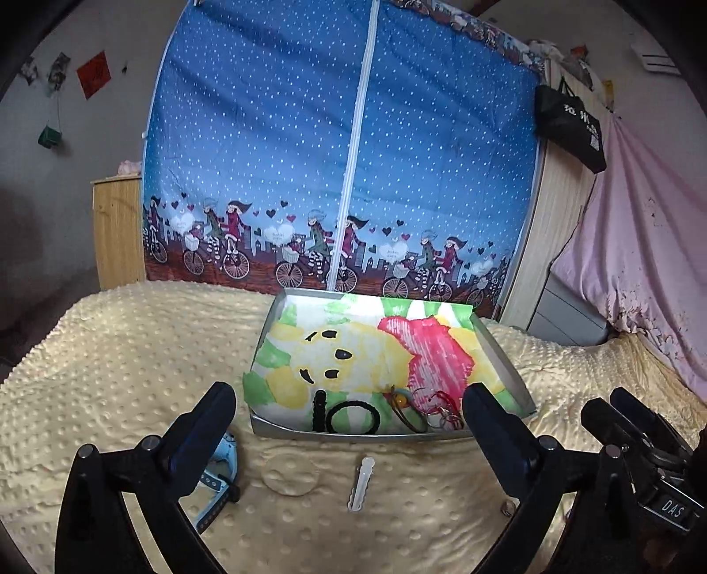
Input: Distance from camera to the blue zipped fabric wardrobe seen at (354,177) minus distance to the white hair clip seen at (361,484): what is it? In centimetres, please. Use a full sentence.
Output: From the camera, the blue zipped fabric wardrobe seen at (354,177) is more distant than the white hair clip seen at (361,484) by 57.9 centimeters.
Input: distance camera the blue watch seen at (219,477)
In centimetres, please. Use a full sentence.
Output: From the lens, the blue watch seen at (219,477) is about 16.9 centimeters away.
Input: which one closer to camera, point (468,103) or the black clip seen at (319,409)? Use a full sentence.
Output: Between the black clip seen at (319,409) and point (468,103), the nearer to the camera turns out to be the black clip seen at (319,409).
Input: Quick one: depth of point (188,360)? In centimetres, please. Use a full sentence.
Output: Along the camera's viewing axis, point (188,360) is 29.4 centimeters out.
